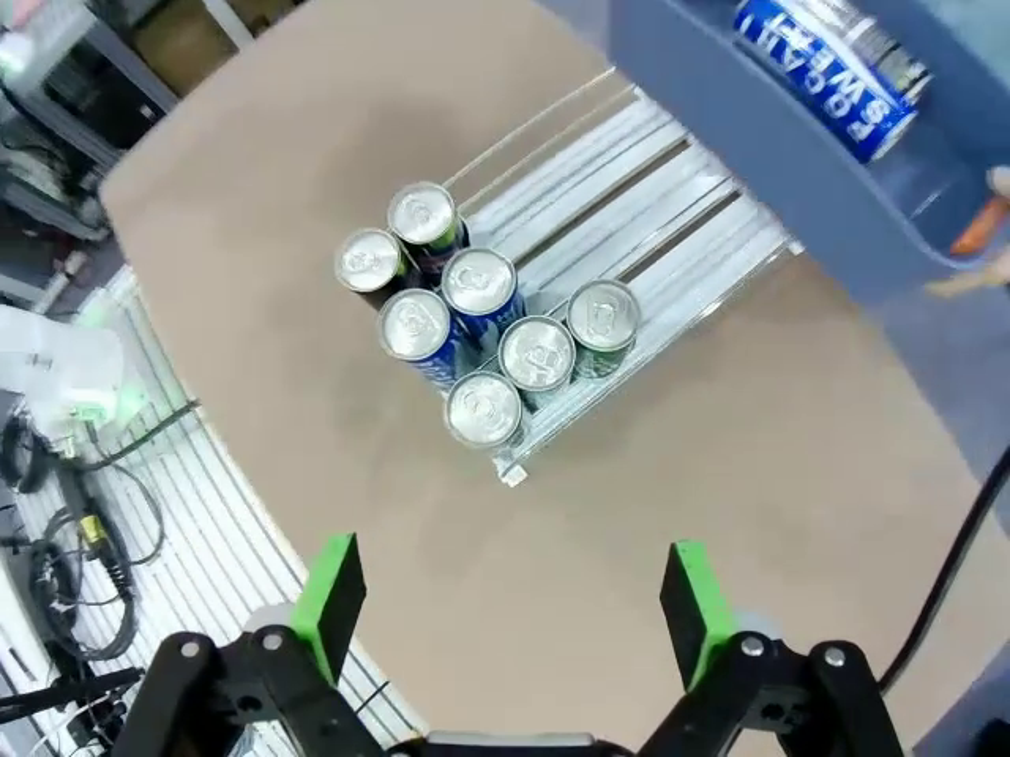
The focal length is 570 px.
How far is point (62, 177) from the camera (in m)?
1.460
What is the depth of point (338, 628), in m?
0.116
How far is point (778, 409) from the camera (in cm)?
48.7
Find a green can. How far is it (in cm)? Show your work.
Location: (605, 314)
Opposite edges: (570, 329), (638, 329)
Size in pixels = 638 - 570 = 68 px
Actual size: about 4.6 cm
Depth = focal length * actual size / size in pixels = 570 * 4.6 / 68 = 38.6 cm
